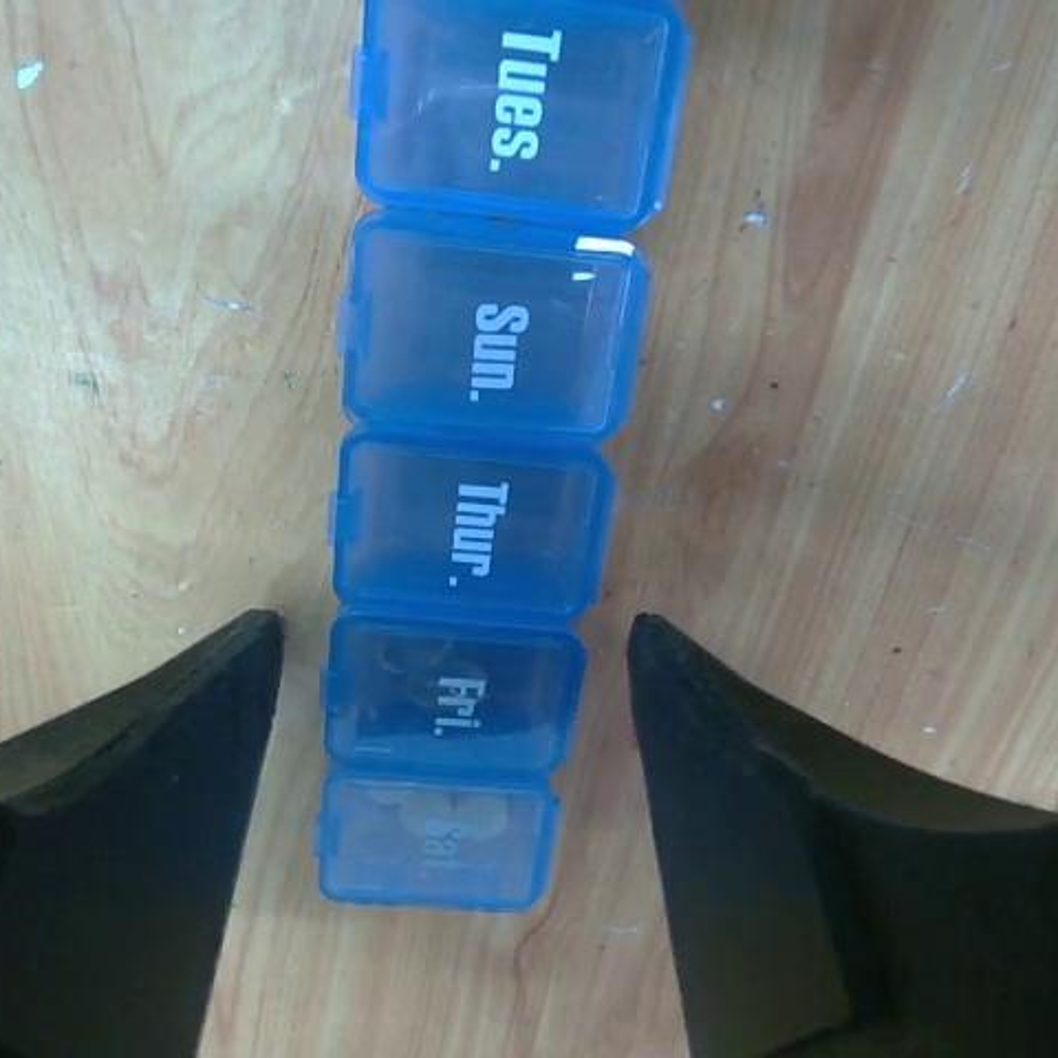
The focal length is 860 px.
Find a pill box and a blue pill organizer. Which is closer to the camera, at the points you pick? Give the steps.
Pill box: at (499, 109), depth: about 10.4 cm
Blue pill organizer: at (404, 843), depth: about 14.0 cm
Depths: 10.4 < 14.0
Answer: pill box
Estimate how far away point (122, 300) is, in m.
0.131
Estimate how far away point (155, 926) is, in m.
0.098
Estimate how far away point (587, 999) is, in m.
0.189
